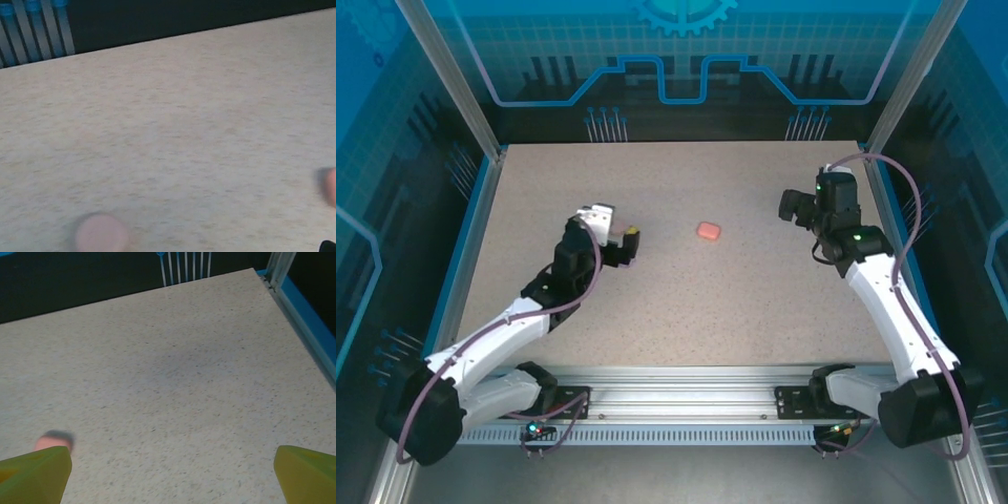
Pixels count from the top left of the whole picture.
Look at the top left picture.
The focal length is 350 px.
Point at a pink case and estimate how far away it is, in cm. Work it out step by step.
Pixel: (101, 240)
Endpoints: (74, 232), (126, 249)
Apparent span = sqrt((126 - 74)^2 + (249 - 232)^2) = 55 px
Actual span ≈ 4.8 cm
Depth = focal length * actual span / apparent span = 350 * 4.8 / 55 = 30.5 cm
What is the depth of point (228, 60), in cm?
50.9
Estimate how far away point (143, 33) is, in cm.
55.5
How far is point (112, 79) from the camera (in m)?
0.49
